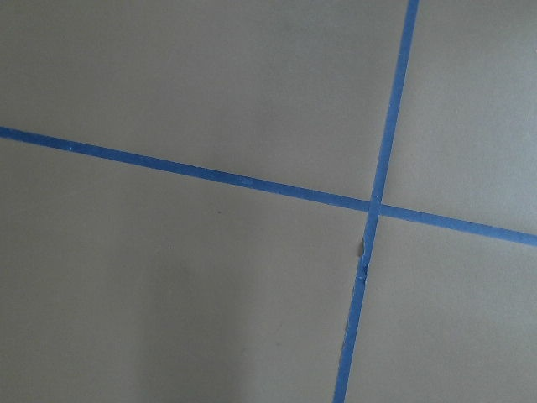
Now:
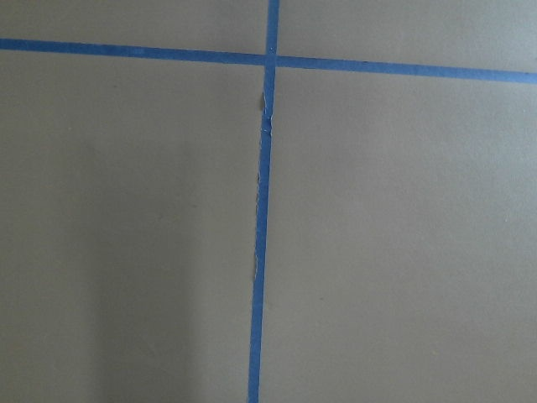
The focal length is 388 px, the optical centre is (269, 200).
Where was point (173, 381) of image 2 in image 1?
out of view
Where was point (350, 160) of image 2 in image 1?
[443, 321]
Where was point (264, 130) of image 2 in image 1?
[359, 277]
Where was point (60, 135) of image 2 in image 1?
[157, 253]
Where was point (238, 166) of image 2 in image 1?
[328, 310]
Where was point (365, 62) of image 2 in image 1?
[469, 223]
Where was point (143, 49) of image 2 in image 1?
[251, 180]
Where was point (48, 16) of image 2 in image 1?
[166, 136]
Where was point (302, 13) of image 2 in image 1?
[412, 166]
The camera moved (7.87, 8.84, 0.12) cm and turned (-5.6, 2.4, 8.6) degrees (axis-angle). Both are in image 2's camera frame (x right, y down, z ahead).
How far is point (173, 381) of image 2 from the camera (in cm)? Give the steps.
In image 1: out of view, so can't triangulate
Depth by eye: about 35.9 cm
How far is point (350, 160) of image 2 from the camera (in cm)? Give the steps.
In image 1: (443, 321)
Lens distortion: small
With the camera's turn undone = (443, 321) rotated by (5.6, -2.4, -8.6) degrees = (433, 254)
Shift in y = 254 - 160 = 94 px
Pixels from centre = 254 - 200 = 54 px
Depth = (focal length * move down - pixels from centre * move ahead) / shift = (388 * 8.84 - 54 * 0.12) / 94 = (3429.92 - 6.48) / 94 = 3423.44 / 94 = 36.4 cm
